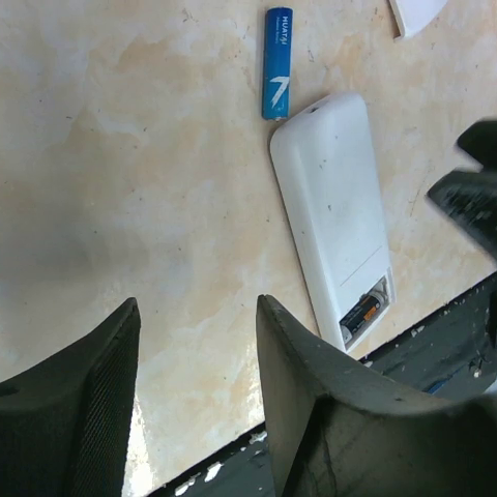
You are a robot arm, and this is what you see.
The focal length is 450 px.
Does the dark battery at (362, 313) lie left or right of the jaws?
right
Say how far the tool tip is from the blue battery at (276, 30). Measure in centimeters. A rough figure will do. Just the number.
11
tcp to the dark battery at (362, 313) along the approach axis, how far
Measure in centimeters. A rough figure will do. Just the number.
5
